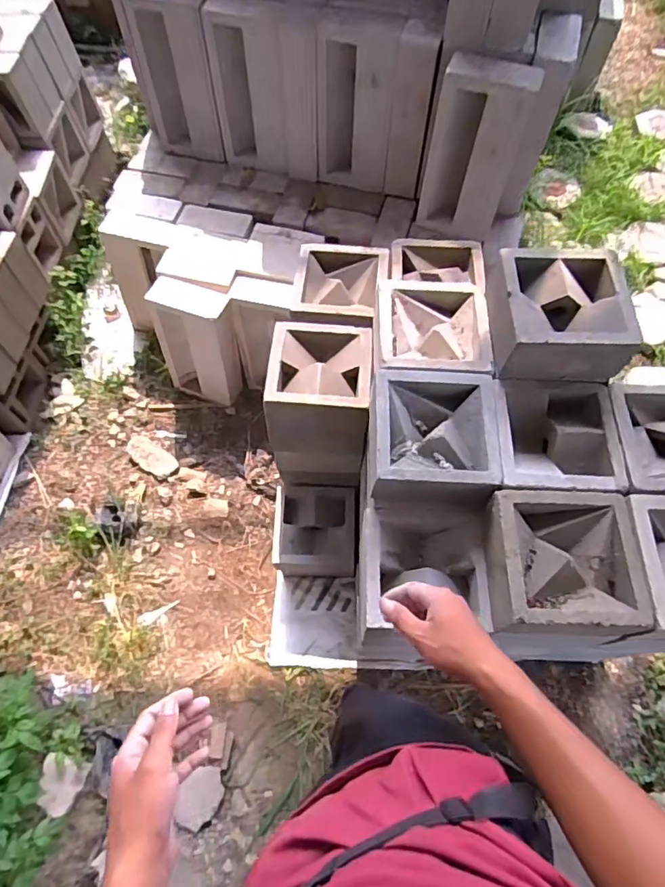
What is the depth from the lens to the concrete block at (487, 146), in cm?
125.3
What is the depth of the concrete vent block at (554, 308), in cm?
88.2
